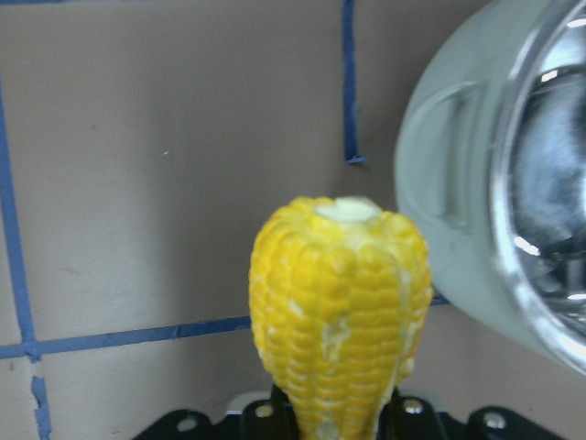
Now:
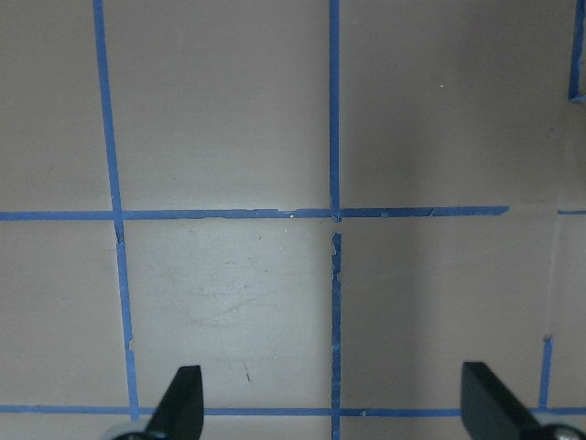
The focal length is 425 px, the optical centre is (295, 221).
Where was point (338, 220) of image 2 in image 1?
[40, 355]
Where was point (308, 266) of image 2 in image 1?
[5, 425]
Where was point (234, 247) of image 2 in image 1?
out of view
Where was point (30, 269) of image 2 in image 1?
out of view
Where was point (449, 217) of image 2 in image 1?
[204, 334]
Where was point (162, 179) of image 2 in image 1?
out of view
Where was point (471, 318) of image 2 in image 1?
out of view
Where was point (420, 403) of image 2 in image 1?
out of view
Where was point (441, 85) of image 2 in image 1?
[165, 154]
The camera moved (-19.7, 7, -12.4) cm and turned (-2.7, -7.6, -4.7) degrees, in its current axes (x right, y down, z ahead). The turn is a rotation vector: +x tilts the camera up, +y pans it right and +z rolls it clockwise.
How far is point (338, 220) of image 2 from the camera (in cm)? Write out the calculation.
Same point in image 1: (40, 355)
Lens distortion: small
Without the rotation = (40, 355) rotated by (2.7, 7.6, 4.7) degrees = (106, 308)
Shift in x = 106 - 338 = -232 px
Pixels from centre = 106 - 295 = -189 px
Depth = (focal length * move right - pixels from centre * move ahead) / shift = (425 * (-19.7) - (-189) * (-12.4)) / (-232) = (-8372.5 - 2343.6) / (-232) = -10716.1 / (-232) = 46.2 cm
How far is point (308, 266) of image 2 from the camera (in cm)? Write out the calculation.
Same point in image 1: (5, 425)
Lens distortion: small
Without the rotation = (5, 425) rotated by (2.7, 7.6, 4.7) degrees = (73, 367)
Shift in x = 73 - 308 = -235 px
Pixels from centre = 73 - 295 = -222 px
Depth = (focal length * move right - pixels from centre * move ahead) / shift = (425 * (-19.7) - (-222) * (-12.4)) / (-235) = (-8372.5 - 2752.8) / (-235) = -11125.3 / (-235) = 47.3 cm
